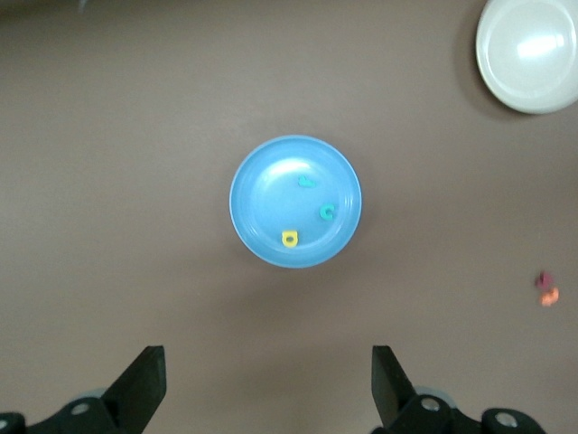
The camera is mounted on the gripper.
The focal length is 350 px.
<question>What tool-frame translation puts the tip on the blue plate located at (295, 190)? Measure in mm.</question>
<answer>right: 16; up: 76; forward: 384</answer>
